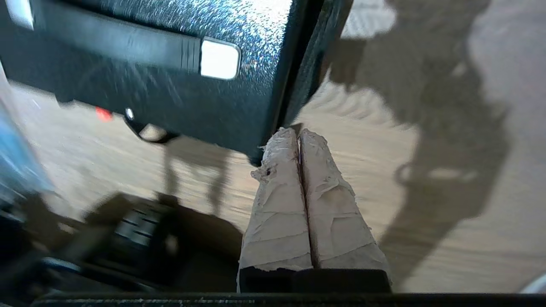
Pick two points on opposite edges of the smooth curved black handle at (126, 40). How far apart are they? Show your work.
True span ≈ 13.7 cm
Edge pixels: (32, 15), (199, 60)
Span in pixels = sqrt((199 - 32)^2 + (60 - 15)^2) = 173 px
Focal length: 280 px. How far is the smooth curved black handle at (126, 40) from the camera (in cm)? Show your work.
Depth = focal length * true span / span in pixels = 280 * 13.7 / 173 = 22.2 cm
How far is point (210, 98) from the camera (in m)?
0.239
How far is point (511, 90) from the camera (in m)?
0.336
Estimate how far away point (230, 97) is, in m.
0.235
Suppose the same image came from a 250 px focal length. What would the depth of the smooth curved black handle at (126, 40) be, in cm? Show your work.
Depth = focal length * true span / span in pixels = 250 * 13.7 / 173 = 19.8 cm
